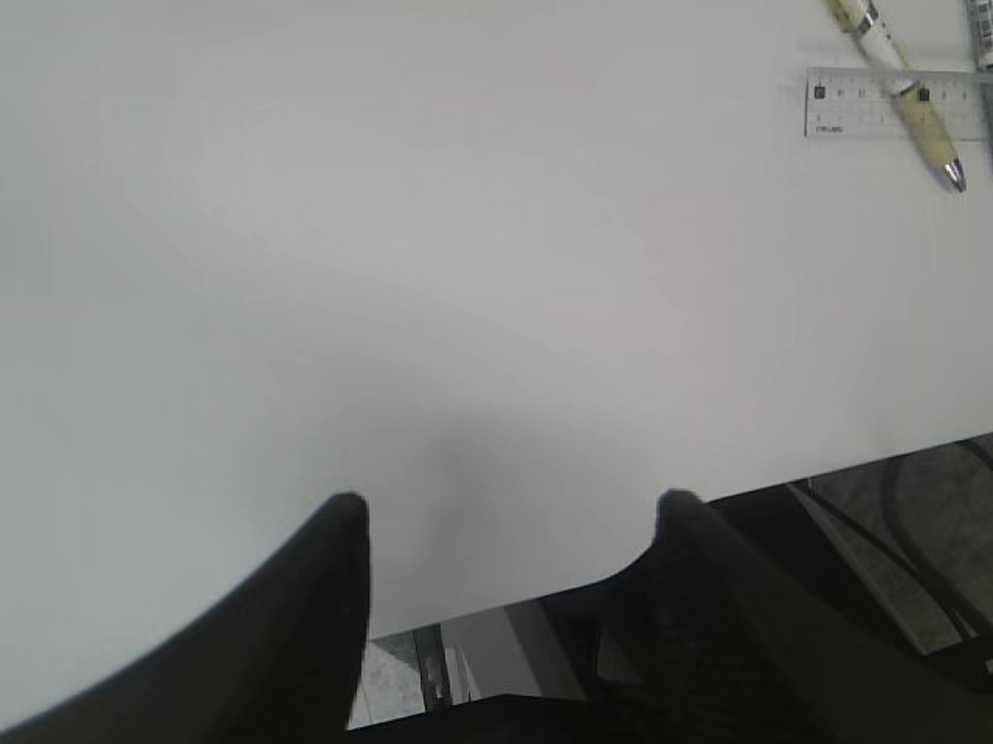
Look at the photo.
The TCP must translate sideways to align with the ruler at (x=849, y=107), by 15.4 cm to the right.
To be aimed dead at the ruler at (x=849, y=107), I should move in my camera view up.
